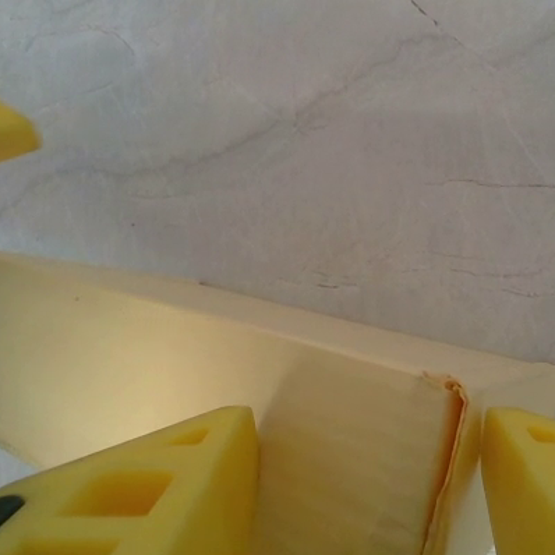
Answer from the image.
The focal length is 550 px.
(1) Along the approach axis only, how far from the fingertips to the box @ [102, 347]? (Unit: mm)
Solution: 25 mm
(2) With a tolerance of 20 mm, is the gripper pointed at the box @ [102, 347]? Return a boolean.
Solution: false
